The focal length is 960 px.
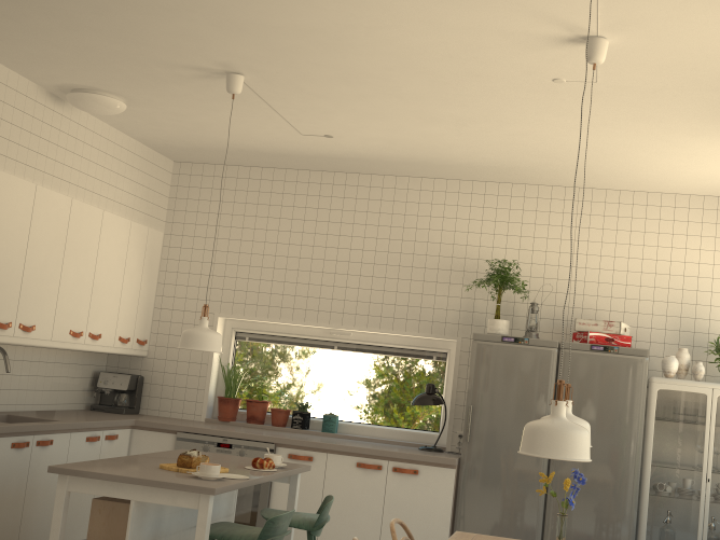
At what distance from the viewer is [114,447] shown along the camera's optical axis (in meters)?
6.55

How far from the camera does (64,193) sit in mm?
6128

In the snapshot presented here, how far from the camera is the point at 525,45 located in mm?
4127

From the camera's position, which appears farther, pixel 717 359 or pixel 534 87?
pixel 717 359

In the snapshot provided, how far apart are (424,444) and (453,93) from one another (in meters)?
2.86

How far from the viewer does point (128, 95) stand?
5.75 m

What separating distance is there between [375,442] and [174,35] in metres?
3.46

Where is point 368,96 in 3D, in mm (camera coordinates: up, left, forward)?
(939, -45, 5177)

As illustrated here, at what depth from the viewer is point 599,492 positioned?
19.7 feet

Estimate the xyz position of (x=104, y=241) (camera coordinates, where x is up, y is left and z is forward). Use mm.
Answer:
(191, 1744, 6631)

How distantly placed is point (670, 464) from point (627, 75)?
278cm

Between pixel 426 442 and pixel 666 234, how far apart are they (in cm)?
227

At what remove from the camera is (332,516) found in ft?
20.8

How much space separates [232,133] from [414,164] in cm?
127

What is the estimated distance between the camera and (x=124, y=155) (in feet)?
22.4

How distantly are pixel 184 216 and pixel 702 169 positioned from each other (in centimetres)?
385

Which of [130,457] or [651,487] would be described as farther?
[651,487]

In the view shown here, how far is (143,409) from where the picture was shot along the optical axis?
7359 mm

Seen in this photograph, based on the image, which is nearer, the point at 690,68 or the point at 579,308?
the point at 690,68

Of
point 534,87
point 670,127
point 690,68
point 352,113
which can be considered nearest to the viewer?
point 690,68

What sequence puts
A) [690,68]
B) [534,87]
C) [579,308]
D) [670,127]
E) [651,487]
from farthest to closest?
[579,308], [651,487], [670,127], [534,87], [690,68]

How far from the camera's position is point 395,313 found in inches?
275

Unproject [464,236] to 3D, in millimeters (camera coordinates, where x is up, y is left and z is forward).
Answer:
(244, -760, 6942)
